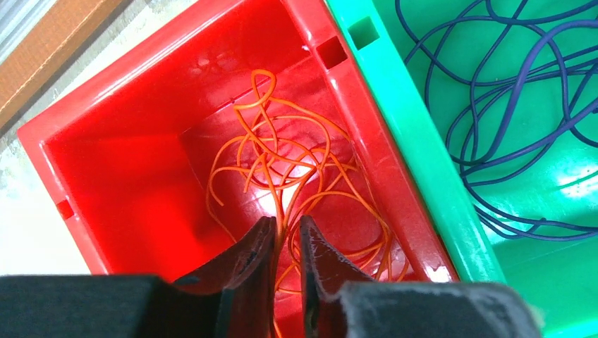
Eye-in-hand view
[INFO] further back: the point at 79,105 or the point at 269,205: the point at 269,205
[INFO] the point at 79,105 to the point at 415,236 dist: 0.119m
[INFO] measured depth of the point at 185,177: 0.173m
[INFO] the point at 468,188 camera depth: 0.146m
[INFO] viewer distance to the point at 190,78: 0.116m
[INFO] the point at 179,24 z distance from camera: 0.093m
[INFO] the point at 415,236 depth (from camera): 0.087m
